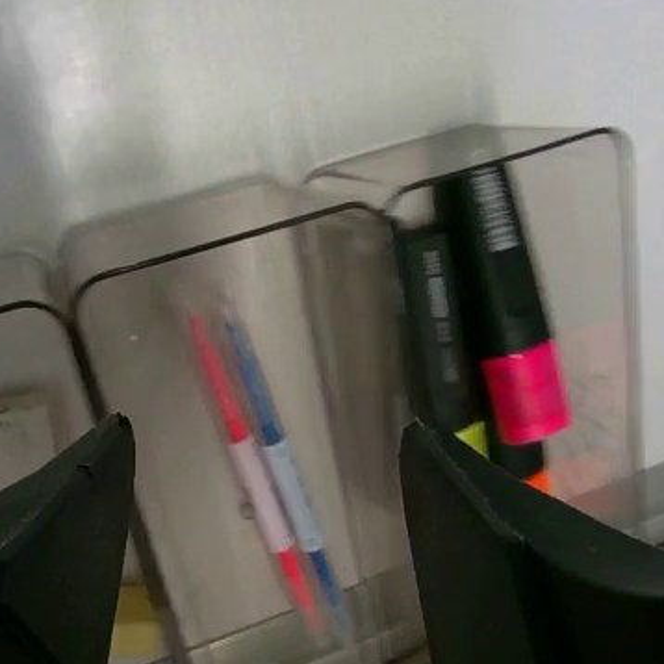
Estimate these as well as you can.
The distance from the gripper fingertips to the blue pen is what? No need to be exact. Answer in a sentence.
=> It measures 4in.
